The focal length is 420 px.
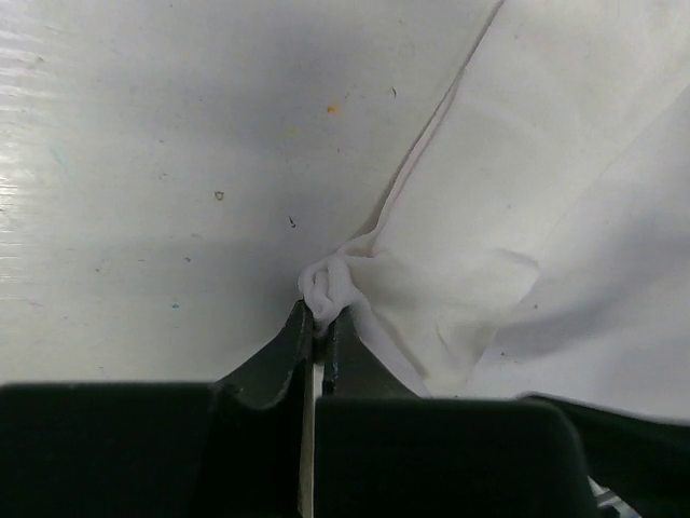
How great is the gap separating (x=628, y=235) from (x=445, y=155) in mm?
144

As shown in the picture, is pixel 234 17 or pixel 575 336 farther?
pixel 575 336

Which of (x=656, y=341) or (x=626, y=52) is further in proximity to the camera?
(x=656, y=341)

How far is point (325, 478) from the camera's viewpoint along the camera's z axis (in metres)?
0.030

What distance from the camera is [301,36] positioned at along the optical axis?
11.6 centimetres

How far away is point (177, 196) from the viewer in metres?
0.123

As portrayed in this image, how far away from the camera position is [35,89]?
98mm

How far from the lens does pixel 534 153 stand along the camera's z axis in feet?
0.565

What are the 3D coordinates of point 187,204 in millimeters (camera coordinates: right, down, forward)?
(-46, -17, 125)

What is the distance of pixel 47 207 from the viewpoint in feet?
0.361

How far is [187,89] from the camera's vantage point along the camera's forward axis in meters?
0.111

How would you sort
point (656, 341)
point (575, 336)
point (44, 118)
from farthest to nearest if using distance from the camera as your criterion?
point (656, 341)
point (575, 336)
point (44, 118)

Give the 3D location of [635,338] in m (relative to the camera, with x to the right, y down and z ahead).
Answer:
(0.210, 0.055, 0.300)

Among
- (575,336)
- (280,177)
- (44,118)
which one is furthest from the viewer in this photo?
(575,336)

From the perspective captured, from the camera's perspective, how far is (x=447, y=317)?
19.6cm

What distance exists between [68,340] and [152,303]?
2.6 centimetres

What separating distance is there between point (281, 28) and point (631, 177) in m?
0.189

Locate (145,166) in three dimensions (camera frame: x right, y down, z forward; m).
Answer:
(-0.054, -0.026, 0.115)

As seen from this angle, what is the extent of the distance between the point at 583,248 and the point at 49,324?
23.7 cm

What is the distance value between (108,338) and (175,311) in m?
0.022

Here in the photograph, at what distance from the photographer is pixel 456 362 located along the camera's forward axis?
8.42 inches

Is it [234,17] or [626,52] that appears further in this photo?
[626,52]

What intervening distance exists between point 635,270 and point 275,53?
0.805ft
